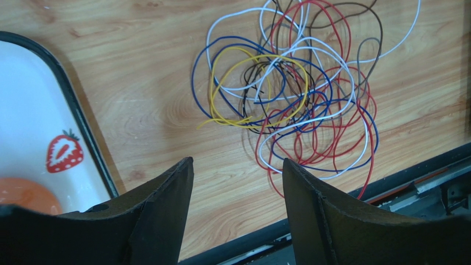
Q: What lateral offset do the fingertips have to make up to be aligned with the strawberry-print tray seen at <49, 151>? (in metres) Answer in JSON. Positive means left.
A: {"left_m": 0.173}
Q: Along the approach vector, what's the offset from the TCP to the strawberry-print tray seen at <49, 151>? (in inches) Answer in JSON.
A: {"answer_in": 1.7}
